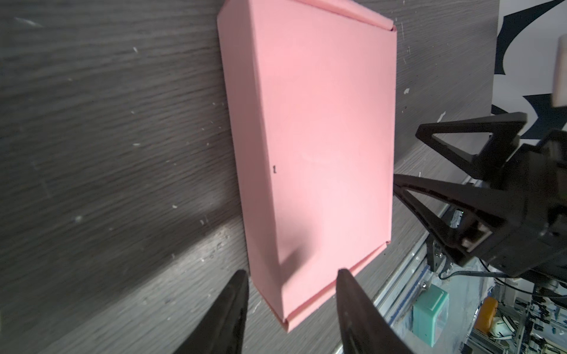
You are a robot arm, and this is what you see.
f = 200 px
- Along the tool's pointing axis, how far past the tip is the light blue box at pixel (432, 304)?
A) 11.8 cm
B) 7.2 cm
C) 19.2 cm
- A)
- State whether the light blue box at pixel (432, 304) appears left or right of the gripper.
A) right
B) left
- A)
